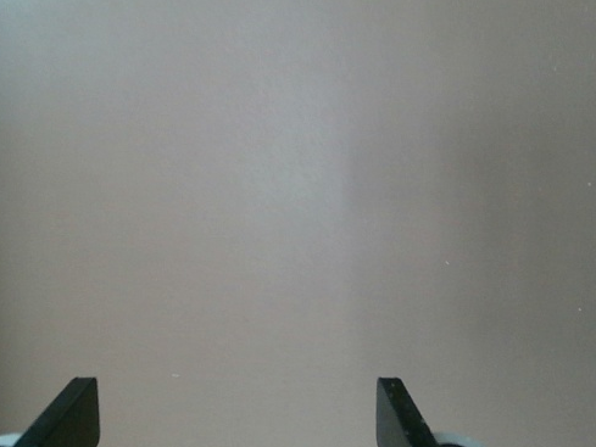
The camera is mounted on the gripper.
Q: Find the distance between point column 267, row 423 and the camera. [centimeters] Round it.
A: 46 centimeters
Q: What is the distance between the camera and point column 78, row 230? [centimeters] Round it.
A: 47 centimeters
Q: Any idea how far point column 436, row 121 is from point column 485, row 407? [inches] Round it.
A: 10 inches
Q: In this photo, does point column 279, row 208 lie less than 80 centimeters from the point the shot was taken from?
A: yes
